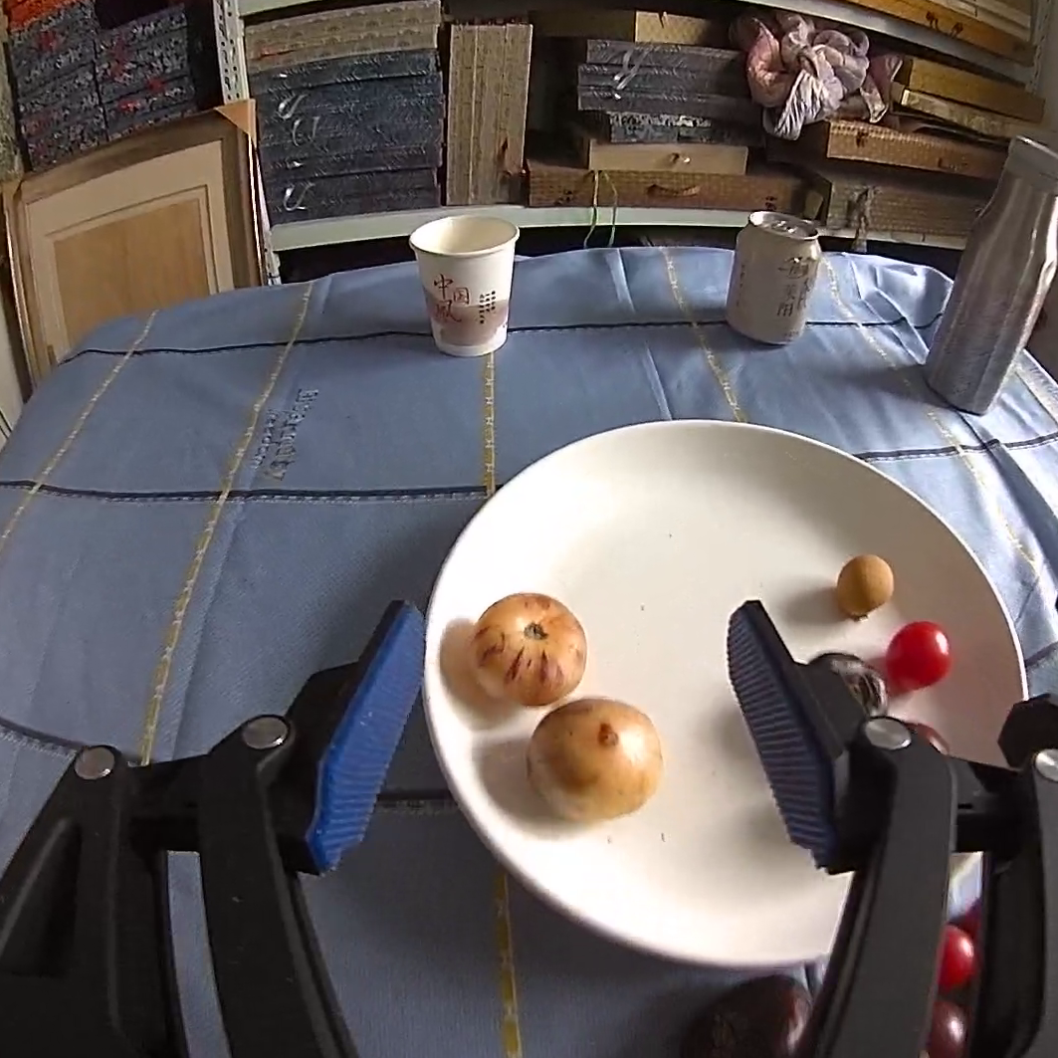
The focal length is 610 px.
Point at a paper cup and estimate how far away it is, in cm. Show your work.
Pixel: (463, 285)
Edge pixels: (421, 285), (512, 285)
Size in the image = 512 − 421 = 91 px
Actual size ≈ 6.0 cm
Depth = focal length × actual size ÷ size in the image = 610 × 6.0 ÷ 91 = 40.2 cm
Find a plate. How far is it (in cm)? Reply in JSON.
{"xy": [683, 503], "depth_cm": 30.7}
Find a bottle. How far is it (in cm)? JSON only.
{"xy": [997, 290], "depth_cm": 34.6}
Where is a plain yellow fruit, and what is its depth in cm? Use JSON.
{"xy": [593, 757], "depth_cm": 17.7}
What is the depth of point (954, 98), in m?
1.02
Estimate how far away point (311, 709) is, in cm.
8.2
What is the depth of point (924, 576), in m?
0.27
